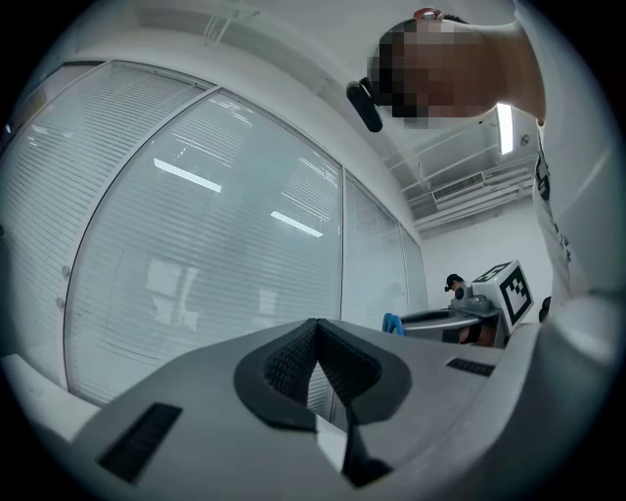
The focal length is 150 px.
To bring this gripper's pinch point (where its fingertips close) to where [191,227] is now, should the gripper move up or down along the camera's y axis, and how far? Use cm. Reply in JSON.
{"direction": "up", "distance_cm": 12.2}

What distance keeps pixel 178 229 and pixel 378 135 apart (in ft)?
7.77

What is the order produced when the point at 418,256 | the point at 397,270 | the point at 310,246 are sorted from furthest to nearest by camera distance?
the point at 418,256
the point at 397,270
the point at 310,246

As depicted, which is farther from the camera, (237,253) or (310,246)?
(310,246)

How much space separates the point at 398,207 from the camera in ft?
5.84

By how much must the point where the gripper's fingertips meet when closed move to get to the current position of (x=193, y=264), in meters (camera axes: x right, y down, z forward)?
(-0.381, -0.004, 0.270)

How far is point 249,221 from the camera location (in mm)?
529

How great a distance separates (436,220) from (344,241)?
219.3 centimetres

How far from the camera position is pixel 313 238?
706 millimetres

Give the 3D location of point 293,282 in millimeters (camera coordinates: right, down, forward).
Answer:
(-83, 137, 587)

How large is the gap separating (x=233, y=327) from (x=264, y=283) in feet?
0.61

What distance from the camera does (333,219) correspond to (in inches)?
32.81

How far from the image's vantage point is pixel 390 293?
1068mm

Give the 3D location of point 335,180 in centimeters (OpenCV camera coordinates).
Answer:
(14.9, -47.3, 96.6)

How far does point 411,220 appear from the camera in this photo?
2142mm

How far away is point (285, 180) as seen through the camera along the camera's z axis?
681mm

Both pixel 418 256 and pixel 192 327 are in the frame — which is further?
pixel 418 256

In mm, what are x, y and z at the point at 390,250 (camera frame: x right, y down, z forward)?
(695, 12, 1259)

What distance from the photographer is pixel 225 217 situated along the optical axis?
1.552ft

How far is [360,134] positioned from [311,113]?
1.00 metres

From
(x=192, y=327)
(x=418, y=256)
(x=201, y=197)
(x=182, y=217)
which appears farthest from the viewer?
(x=418, y=256)

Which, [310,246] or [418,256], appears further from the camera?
[418,256]

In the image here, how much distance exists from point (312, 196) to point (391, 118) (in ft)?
5.55

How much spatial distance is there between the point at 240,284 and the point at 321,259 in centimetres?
38.0

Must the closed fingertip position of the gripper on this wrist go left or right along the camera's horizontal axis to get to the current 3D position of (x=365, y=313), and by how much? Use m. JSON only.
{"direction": "right", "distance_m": 0.292}

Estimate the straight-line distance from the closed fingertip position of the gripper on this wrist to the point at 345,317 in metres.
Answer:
0.67

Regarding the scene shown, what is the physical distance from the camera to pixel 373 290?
2.997 feet
